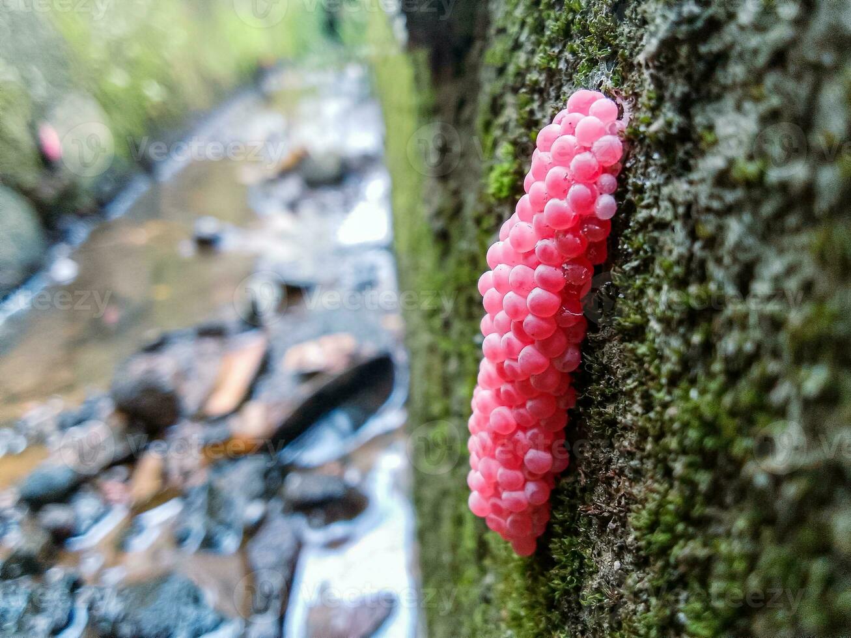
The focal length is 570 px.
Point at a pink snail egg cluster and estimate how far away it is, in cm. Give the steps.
Position in the image: (538, 318)
Edges: (498, 532), (583, 89)
Size in pixels = sqrt((583 - 498)**2 + (532 - 89)**2) = 451 px
Actual size ~ 4.6 cm
Distance = focal length * actual size / size in pixels = 570 * 4.6 / 451 = 5.8 cm
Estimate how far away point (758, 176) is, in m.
0.04
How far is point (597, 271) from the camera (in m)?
0.06
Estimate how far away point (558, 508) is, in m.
0.06
